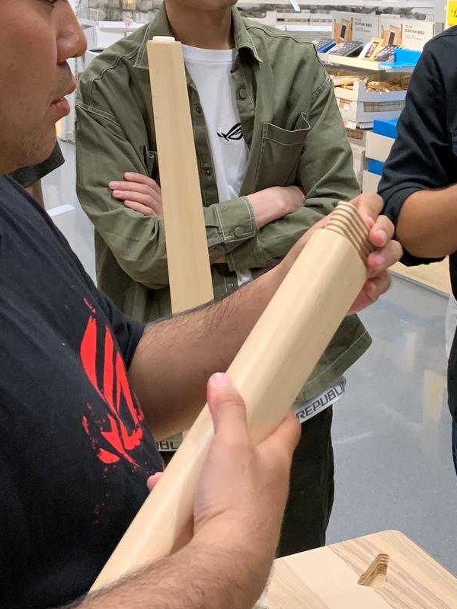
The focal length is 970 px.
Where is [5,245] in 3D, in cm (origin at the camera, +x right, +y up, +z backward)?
(-19, 5, -88)

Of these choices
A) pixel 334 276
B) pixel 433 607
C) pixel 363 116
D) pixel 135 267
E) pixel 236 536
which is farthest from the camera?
pixel 363 116

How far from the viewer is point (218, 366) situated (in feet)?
3.95

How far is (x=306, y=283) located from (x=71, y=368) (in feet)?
0.72

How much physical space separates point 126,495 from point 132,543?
0.45 feet

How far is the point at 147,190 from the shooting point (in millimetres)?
1795

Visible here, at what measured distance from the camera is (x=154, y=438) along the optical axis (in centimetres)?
123

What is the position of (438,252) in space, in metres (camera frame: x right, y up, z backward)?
(0.35, 0.09, -1.60)

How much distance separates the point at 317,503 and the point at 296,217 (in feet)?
1.91

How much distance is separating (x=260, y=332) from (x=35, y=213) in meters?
0.32

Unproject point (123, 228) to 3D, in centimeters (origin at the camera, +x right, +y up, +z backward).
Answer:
(-19, 14, -179)

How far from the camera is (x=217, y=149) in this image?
1874mm

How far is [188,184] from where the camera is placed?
4.40ft

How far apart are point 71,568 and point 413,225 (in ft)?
3.11

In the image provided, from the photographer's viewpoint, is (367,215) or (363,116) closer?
(367,215)

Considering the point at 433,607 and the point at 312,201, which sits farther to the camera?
the point at 312,201

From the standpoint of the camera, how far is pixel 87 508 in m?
0.82

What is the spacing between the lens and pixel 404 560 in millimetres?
1518

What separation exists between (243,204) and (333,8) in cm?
1031

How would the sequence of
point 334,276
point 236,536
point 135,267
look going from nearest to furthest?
1. point 236,536
2. point 334,276
3. point 135,267

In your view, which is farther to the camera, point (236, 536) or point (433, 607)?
point (433, 607)

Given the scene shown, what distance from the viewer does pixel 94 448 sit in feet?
2.75

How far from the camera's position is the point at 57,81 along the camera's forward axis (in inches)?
34.9
